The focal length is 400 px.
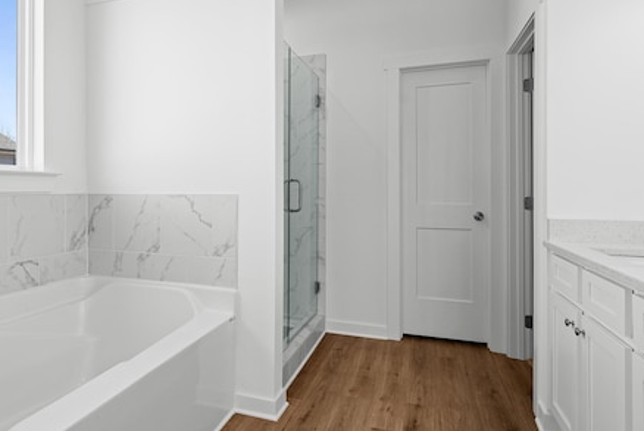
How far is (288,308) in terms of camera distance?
2466 mm

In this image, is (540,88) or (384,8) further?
(384,8)

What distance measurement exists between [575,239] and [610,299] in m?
0.55

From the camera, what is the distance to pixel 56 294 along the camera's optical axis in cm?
203

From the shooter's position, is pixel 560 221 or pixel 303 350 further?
pixel 303 350

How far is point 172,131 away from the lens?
210cm

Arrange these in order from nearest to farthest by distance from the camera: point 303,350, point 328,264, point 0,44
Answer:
point 0,44
point 303,350
point 328,264

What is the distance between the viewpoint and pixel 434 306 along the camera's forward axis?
10.4 feet

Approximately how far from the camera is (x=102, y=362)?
2010 mm

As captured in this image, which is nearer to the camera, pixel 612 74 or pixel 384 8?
pixel 612 74

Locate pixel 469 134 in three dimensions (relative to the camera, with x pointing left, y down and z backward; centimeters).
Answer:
(-104, -59, -303)

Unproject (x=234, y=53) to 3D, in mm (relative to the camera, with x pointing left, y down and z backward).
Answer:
(452, -823, -1973)

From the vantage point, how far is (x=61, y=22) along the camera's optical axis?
2.03m

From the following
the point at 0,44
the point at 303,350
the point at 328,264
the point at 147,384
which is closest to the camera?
the point at 147,384

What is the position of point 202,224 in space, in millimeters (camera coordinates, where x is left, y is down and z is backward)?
(641, 45, -2080)

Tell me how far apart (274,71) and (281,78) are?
10 centimetres

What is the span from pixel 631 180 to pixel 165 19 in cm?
233

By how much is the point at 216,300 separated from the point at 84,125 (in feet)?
4.28

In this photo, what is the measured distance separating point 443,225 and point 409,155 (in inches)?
22.8

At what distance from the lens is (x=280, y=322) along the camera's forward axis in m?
2.10

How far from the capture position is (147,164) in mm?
2150

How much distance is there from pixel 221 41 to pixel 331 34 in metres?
1.40

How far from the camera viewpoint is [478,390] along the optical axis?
2.43 meters
